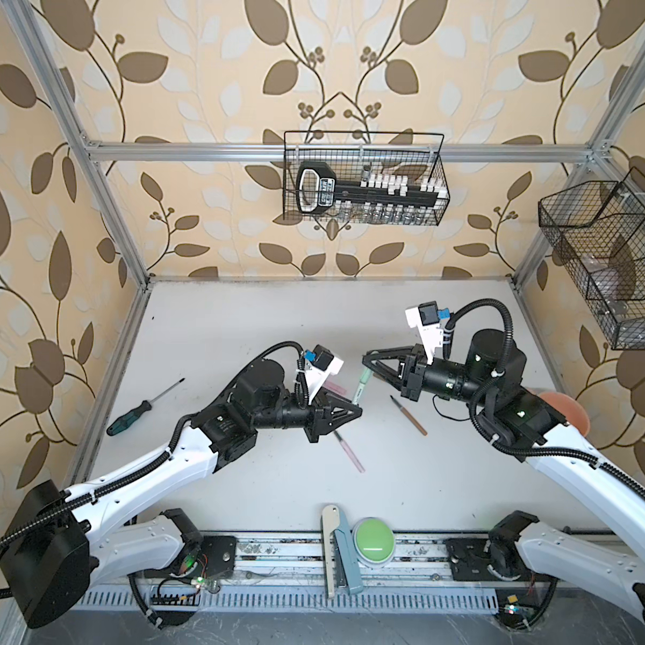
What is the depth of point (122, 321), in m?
1.18
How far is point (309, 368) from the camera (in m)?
0.64
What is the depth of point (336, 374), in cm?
64.1
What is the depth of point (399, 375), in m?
0.62
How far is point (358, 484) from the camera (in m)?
0.85
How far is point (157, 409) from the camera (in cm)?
96.5
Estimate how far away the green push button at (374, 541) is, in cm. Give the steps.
Endpoints: (353, 541), (394, 541)
True size ≈ 7.7 cm
Size in the image = 394 - 353 = 41 px
Focal length ≈ 400 px
Depth = focal length · true size / size in the image = 400 · 7.7 / 41 = 75.1 cm
